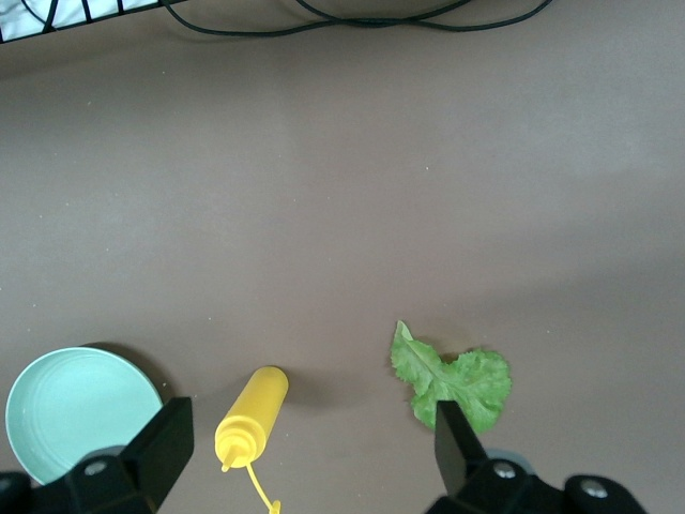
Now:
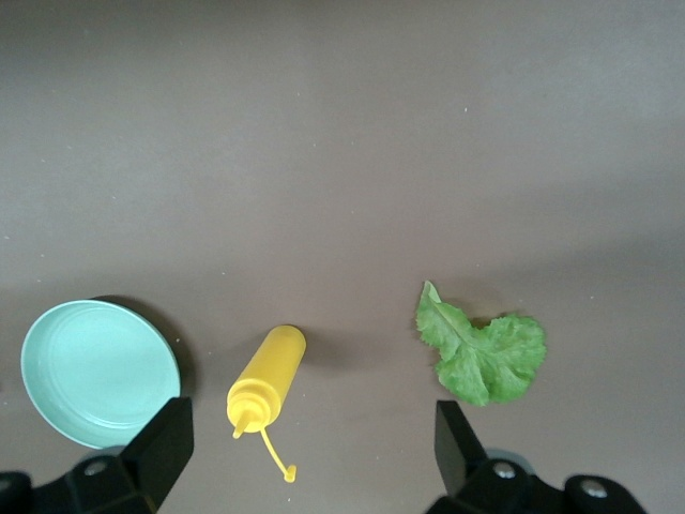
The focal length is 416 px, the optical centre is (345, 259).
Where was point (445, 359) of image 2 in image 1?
[419, 394]
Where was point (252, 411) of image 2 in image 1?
[239, 446]
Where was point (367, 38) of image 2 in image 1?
[339, 108]
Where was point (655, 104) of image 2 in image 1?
[586, 163]
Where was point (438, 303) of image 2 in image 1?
[410, 341]
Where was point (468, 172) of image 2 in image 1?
[431, 222]
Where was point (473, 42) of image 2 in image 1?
[430, 112]
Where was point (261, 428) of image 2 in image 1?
[247, 464]
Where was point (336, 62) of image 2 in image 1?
[313, 129]
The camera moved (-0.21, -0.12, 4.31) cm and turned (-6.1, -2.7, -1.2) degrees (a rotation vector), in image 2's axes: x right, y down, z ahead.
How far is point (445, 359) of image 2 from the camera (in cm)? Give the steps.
Same point in image 1: (419, 394)
Lens distortion: small
Corrected for the turn = (419, 394) rotated by (6.1, 2.7, 1.2) degrees = (435, 349)
Disparity in x = 435 − 445 = -10 px
Pixels from centre = 435 − 345 = 90 px
Depth = (focal length × move right − pixels from centre × move ahead) ÷ disparity = (416 × (-0.21) − 90 × 4.31) ÷ (-10) = (-87.36 − 387.9) ÷ (-10) = -475.26 ÷ (-10) = 47.5 cm
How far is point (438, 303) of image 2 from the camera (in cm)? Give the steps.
Same point in image 1: (410, 341)
Lens distortion: small
Corrected for the turn = (410, 341) rotated by (6.1, 2.7, 1.2) degrees = (428, 298)
Disparity in x = 428 − 438 = -10 px
Pixels from centre = 428 − 345 = 83 px
Depth = (focal length × move right − pixels from centre × move ahead) ÷ disparity = (416 × (-0.21) − 83 × 4.31) ÷ (-10) = (-87.36 − 357.73) ÷ (-10) = -445.09 ÷ (-10) = 44.5 cm
